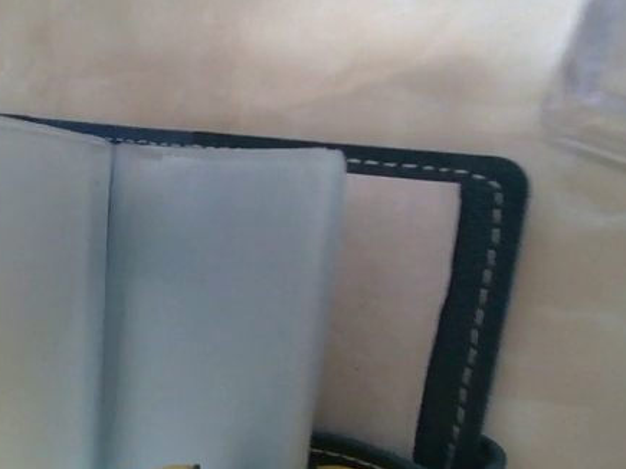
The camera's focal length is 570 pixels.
how far away is pixel (197, 310) from the camera in this shot
a. 4 in
b. 3 in
Answer: a
Tell me how far into the scene pixel (372, 32) sits, measured from the camera.
a. 19 in
b. 11 in
c. 4 in
d. 7 in
Answer: c
What is the Euclidean distance between pixel (55, 235) and pixel (364, 212)?
a. 1 in
b. 2 in
Answer: b
